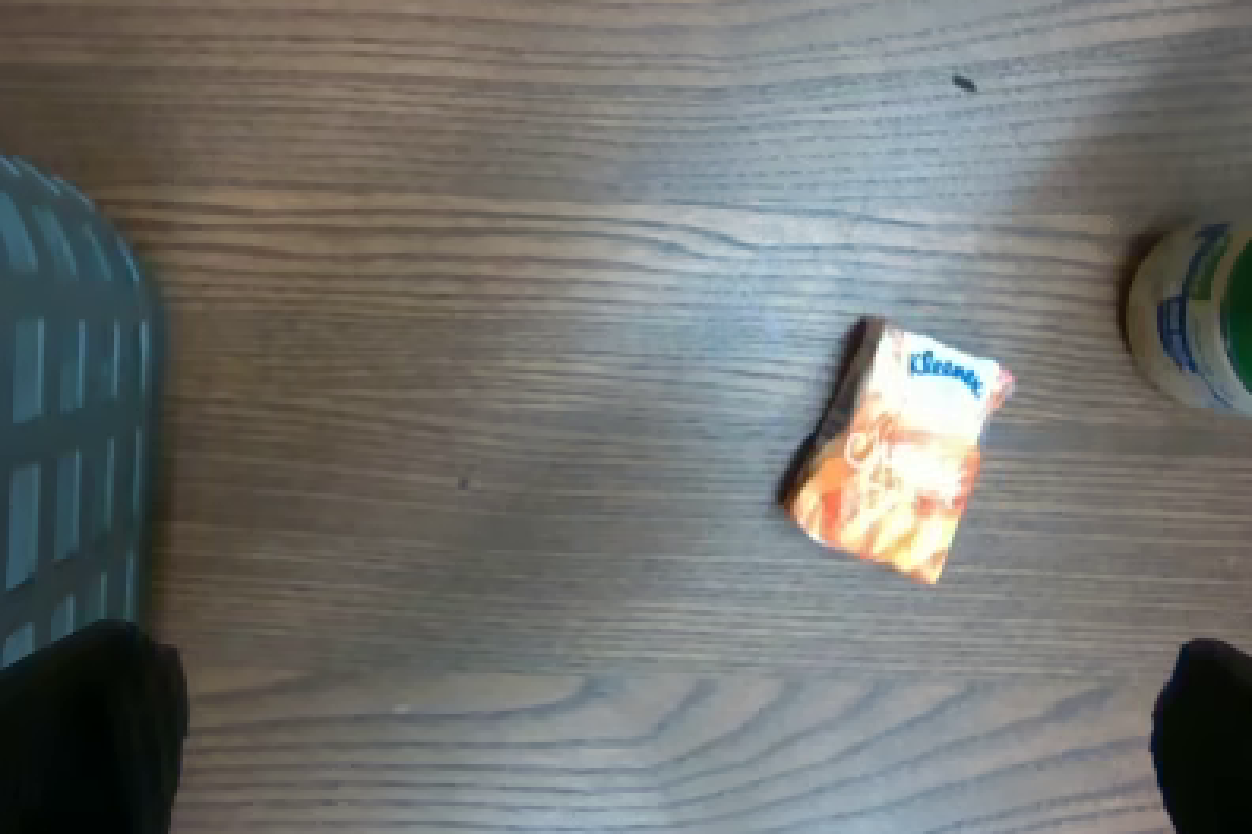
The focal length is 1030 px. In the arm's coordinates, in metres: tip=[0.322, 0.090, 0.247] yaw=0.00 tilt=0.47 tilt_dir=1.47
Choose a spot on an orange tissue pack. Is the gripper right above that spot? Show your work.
Orange tissue pack: at (893, 456)
Where the gripper would land: (620, 431)
Error right in the image ~ 0.086 m
Error up in the image ~ -0.005 m
Image right, in the arm's axes = (cos(yaw), sin(yaw)) = (cos(0.00), sin(0.00)) = (1.000, 0.000)
Image up, in the arm's axes = (-sin(yaw), cos(yaw)) = (0.000, 1.000)
Move = error right * image right + error up * image up = 0.086 * (1.000, 0.000) + (-0.005) * (0.000, 1.000) = (0.086, -0.005) m
Goal = tip + move = (0.322, 0.090) + (0.086, -0.005) = (0.408, 0.085) m
Length of the move = sqrt(0.086**2 + (-0.005)**2) = 0.086 m
Lined up (within 0.02 m)? 0.086 >= 0.02, so no
